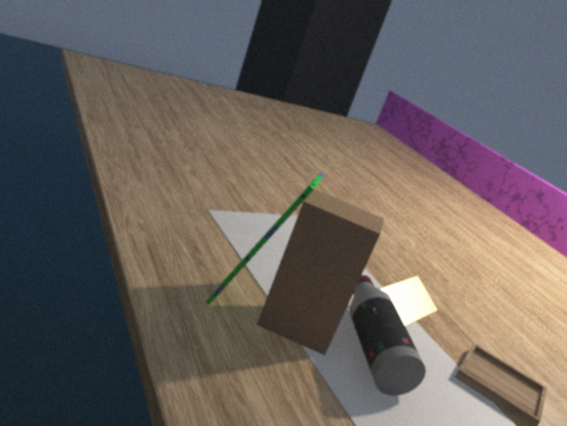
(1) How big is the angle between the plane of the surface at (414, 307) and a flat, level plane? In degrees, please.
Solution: approx. 27°
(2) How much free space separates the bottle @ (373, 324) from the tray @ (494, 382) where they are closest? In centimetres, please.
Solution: approx. 7.9 cm
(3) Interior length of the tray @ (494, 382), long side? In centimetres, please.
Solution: approx. 9.5 cm
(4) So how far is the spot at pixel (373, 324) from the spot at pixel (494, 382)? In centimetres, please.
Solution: approx. 18.9 cm
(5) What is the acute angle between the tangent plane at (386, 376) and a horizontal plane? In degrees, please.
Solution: approx. 90°
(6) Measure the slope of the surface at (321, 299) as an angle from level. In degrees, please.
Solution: approx. 90°
